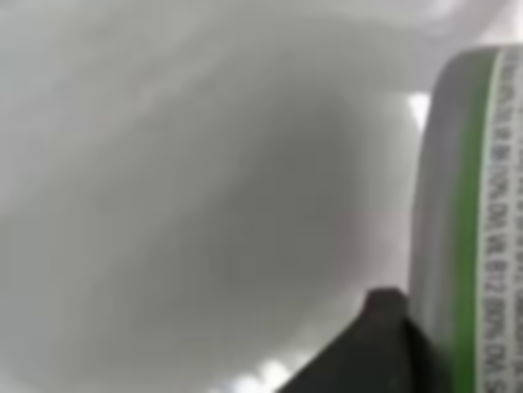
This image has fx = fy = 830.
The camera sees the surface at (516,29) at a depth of 7.3 in.
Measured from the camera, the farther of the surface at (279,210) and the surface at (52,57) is the surface at (279,210).
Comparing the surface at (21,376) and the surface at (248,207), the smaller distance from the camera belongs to the surface at (21,376).
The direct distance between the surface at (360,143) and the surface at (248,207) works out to 1.1 in.
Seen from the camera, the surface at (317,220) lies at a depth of 5.8 in.
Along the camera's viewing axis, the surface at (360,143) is 6.0 in out.
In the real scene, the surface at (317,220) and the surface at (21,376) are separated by 2.2 in, point to point.
